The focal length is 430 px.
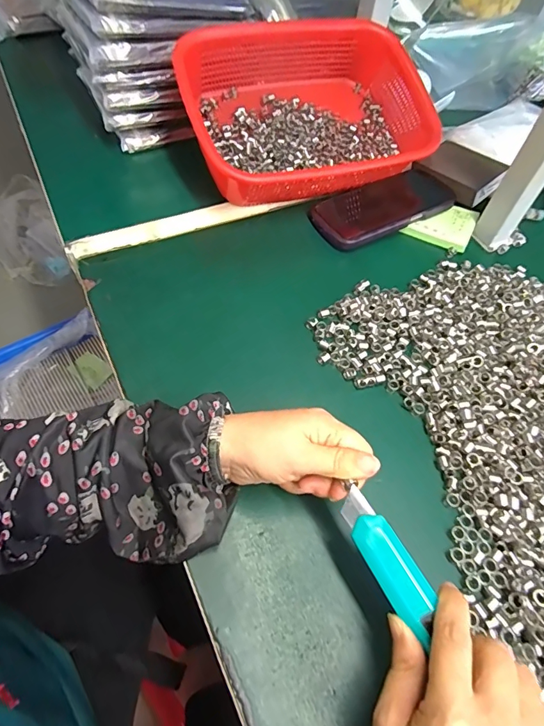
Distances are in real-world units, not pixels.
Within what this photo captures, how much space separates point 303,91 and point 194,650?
0.82 meters

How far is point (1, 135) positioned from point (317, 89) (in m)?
1.65

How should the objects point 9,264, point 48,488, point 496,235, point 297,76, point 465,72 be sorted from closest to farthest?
point 48,488
point 496,235
point 297,76
point 465,72
point 9,264

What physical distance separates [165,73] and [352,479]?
526 millimetres

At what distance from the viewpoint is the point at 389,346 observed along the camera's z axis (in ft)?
1.35

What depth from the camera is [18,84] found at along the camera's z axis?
2.278 feet

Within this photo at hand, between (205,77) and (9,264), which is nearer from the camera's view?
(205,77)

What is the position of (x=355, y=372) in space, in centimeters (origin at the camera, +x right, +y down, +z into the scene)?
(7.6, 0.8, 39.3)

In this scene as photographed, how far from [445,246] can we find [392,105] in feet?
0.92

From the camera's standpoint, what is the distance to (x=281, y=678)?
0.27 metres

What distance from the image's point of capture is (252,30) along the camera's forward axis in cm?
51.1

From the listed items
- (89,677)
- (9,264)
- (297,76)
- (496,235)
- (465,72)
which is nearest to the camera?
(89,677)

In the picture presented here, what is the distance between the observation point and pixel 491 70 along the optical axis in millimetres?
726

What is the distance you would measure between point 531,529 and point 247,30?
58.9 centimetres

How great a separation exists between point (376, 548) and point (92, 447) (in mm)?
191

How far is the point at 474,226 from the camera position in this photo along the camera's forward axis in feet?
1.68

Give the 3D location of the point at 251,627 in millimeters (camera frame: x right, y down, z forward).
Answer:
(-14, 172, 283)

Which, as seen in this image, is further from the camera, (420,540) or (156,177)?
(156,177)

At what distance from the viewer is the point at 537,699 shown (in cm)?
22.5

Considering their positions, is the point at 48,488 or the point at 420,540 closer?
the point at 48,488

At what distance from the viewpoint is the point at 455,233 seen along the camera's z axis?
1.664 ft

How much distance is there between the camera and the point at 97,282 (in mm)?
434

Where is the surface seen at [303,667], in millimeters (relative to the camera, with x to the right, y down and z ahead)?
(20, 192, 274)
